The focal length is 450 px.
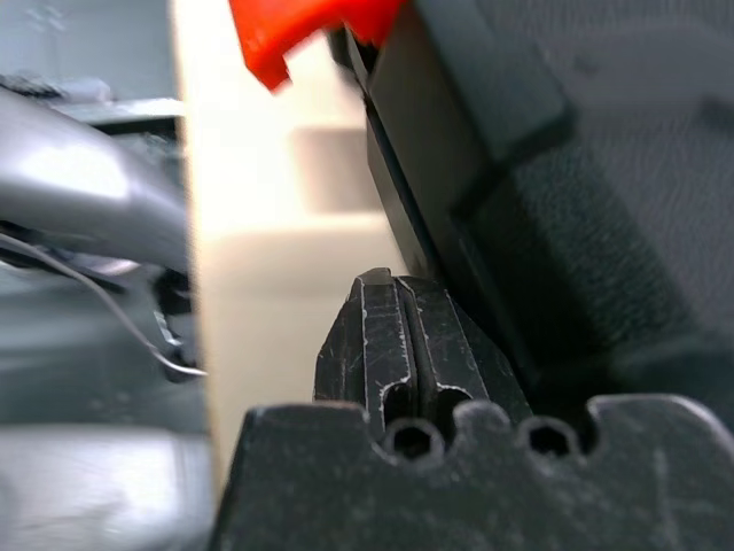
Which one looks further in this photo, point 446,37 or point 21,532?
point 21,532

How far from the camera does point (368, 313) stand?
0.07 metres

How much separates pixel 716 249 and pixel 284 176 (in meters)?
0.10

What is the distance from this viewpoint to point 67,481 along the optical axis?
257mm

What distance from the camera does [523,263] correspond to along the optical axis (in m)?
0.07

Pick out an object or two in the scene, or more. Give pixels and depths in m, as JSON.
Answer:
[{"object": "latch", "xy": [304, 30], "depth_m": 0.079}]

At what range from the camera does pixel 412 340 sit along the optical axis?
2.80 inches

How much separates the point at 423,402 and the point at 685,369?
3.7 centimetres

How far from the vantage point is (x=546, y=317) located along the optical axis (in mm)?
69

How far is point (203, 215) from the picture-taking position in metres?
0.13

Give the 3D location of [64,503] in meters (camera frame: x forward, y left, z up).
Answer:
(0.250, 0.166, -0.129)

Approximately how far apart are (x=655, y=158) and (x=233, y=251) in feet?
0.33

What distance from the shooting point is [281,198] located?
0.13m

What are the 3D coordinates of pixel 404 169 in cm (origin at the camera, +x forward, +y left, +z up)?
(10.9, -1.0, 2.5)

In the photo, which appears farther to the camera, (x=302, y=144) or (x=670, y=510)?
(x=302, y=144)

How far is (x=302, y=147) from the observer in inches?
5.44

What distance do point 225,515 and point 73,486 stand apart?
0.922 feet

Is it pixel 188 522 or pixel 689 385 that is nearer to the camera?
pixel 689 385
